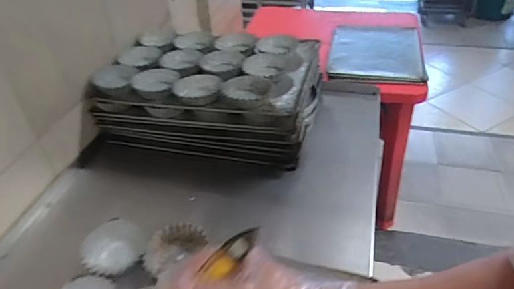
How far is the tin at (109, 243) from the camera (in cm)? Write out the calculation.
Endpoints: (80, 246), (145, 246)
True size ≈ 10.6 cm
Size in pixels = 145 - 80 = 65 px
Focal length ≈ 410 px
Distance = focal length * true size / size in pixels = 410 * 10.6 / 65 = 66.9 cm
